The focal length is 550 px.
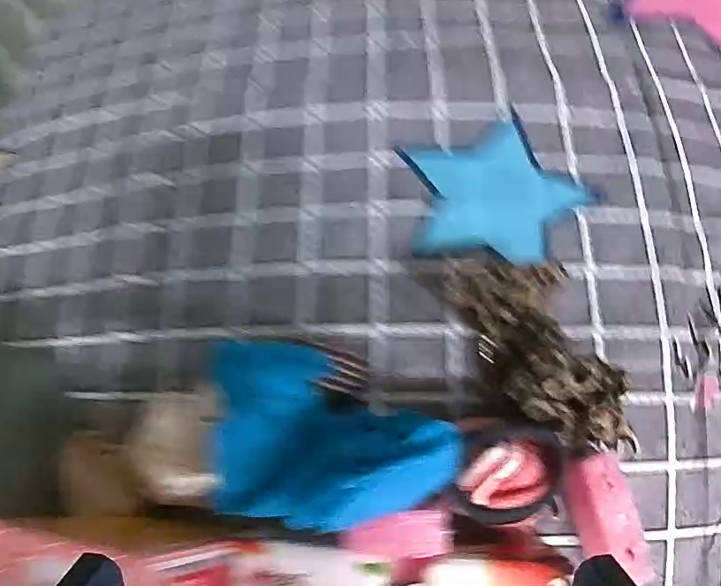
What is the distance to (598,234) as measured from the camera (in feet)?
1.04

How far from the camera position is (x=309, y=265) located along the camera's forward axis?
0.34 metres

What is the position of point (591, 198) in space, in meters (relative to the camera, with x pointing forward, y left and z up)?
(0.327, -0.146, 0.065)

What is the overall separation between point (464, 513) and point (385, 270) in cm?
15.3

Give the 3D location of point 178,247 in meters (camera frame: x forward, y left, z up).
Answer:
(0.353, 0.121, 0.033)

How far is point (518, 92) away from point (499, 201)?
9.4cm

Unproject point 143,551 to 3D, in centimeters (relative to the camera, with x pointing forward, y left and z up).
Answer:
(16.9, 7.8, -9.0)

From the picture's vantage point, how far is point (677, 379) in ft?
0.92

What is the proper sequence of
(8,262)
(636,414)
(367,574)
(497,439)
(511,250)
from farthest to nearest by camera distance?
(8,262)
(511,250)
(636,414)
(497,439)
(367,574)

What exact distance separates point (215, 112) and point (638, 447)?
14.32 inches

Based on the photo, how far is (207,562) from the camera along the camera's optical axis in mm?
201

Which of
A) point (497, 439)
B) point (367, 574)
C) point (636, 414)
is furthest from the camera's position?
point (636, 414)

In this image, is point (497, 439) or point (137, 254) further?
point (137, 254)

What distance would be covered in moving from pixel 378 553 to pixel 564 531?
116mm

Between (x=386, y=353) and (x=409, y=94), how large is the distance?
18.8 cm

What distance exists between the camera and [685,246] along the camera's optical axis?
307 millimetres

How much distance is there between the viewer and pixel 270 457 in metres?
0.22

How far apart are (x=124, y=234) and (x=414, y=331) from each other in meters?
0.21

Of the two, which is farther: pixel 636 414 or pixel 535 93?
pixel 535 93

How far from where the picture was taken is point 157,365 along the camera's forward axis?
0.33 meters

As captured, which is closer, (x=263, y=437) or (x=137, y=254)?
(x=263, y=437)

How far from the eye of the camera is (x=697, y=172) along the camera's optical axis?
323 mm

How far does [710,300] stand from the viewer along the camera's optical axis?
0.29m
